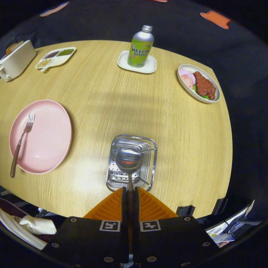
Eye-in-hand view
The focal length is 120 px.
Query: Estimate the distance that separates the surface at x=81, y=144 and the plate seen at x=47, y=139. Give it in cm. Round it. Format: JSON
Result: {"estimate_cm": 9}
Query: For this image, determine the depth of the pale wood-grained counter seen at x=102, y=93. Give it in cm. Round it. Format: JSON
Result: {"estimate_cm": 32}
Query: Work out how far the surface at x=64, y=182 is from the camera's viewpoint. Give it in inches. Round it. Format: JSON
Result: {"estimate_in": 9}
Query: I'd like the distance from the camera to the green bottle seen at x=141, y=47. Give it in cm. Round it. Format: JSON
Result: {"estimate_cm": 26}
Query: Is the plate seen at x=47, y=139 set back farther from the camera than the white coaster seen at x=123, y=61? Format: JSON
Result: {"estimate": false}
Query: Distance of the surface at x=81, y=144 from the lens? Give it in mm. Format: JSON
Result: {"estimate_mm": 272}
